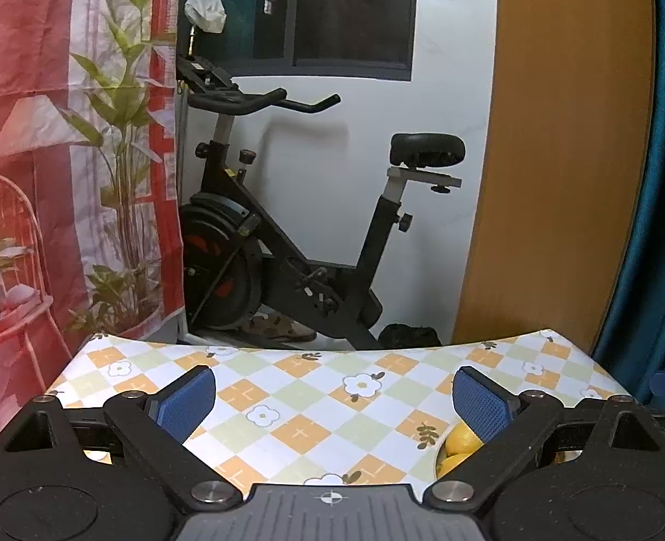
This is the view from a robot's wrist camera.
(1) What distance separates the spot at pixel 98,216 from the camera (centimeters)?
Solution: It's 92.2 centimeters away.
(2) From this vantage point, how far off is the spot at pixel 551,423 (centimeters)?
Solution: I'd estimate 7.8 centimeters.
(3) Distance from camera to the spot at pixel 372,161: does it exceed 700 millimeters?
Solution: Yes
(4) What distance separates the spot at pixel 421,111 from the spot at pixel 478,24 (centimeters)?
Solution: Roughly 35.8 centimeters.
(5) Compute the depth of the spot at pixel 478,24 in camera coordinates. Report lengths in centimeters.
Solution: Roughly 107.0 centimeters from the viewpoint.
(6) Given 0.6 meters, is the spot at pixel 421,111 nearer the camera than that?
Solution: No
